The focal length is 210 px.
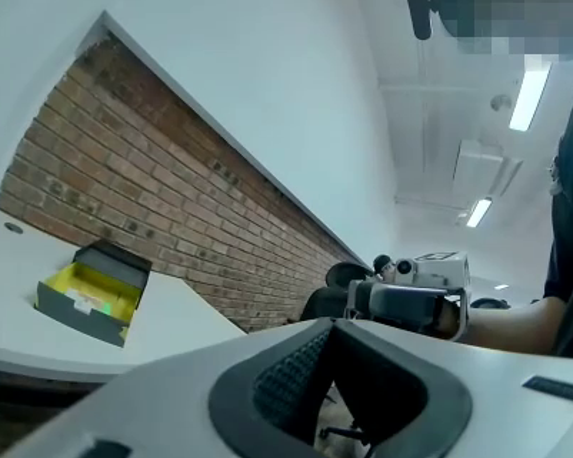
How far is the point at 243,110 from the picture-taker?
889mm

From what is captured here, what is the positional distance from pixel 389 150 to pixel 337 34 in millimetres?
1900

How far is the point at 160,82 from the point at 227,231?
774mm

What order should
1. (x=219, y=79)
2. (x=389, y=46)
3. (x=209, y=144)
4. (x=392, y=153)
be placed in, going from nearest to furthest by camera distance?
1. (x=219, y=79)
2. (x=209, y=144)
3. (x=389, y=46)
4. (x=392, y=153)

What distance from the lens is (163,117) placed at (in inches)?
30.69

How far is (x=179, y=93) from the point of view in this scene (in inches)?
28.14

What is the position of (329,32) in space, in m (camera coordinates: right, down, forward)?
(0.232, -1.343, 1.116)

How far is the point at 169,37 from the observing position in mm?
556

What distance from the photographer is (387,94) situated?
79.42 inches

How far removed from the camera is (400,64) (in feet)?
5.258

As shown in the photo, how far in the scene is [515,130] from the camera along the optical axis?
140.1cm

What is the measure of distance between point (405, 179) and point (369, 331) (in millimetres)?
3821

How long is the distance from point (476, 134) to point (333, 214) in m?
2.101

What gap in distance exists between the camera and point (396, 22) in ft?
4.054

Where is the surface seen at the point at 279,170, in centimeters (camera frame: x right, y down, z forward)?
(-4.5, -32.1, 116.7)

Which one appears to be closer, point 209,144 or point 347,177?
point 209,144

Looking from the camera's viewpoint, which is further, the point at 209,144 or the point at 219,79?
the point at 209,144

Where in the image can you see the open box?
(92, 290)
